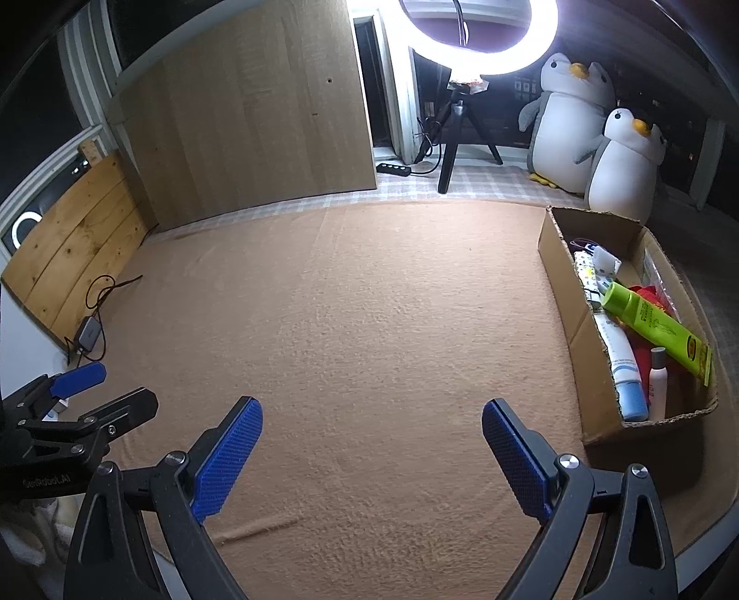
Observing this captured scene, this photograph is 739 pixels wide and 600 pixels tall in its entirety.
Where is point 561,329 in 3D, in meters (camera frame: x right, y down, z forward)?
(0.196, 0.009, 0.247)

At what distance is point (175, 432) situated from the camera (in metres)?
0.25

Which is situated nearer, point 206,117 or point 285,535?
point 285,535

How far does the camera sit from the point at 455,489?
0.609 feet

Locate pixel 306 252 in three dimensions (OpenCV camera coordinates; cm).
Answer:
(-8.9, -9.5, 37.9)

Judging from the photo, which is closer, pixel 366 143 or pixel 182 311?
pixel 182 311

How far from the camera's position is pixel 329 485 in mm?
203

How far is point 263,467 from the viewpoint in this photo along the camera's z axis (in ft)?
0.71

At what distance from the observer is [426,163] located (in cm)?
48.6

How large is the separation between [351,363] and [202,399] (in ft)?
0.57

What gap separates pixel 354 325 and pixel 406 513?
0.19 m

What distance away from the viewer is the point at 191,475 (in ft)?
0.20

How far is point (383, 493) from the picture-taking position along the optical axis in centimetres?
19.4

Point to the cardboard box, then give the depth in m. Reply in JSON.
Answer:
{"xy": [561, 272], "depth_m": 0.245}

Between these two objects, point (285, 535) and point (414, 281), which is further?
point (414, 281)

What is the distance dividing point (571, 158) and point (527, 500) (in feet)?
1.67

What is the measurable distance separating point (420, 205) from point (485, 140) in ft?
0.72

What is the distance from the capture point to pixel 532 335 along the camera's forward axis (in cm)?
25.0
